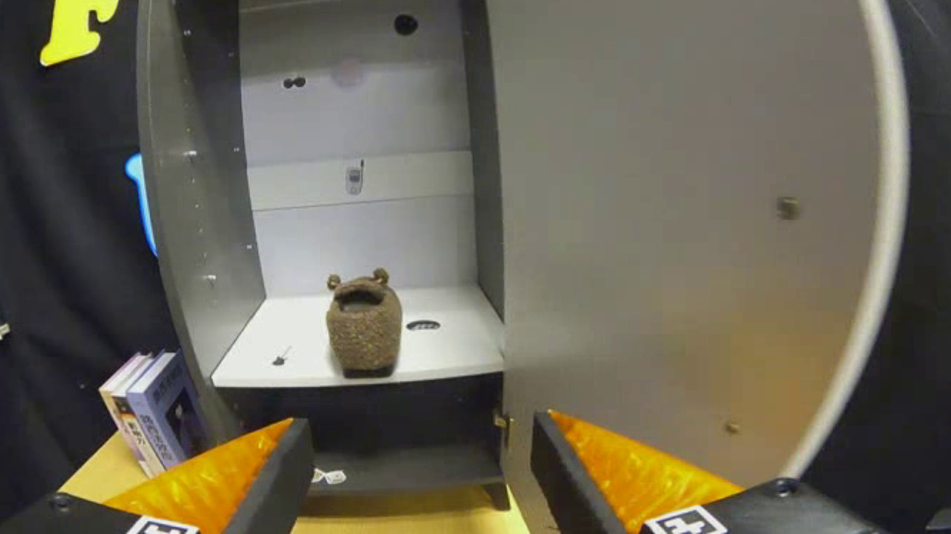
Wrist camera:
Does the shoe cabinet near (341,164) lie closer to the camera than the fuzzy brown shoe, or farther from it? Answer: farther
Using the shoe cabinet near (341,164) as the origin, is the fuzzy brown shoe up or down along the image's vertical axis? Answer: down
Is the width of the fuzzy brown shoe small enough for fingers that open to 6 centimeters? Reply YES or NO. Answer: NO
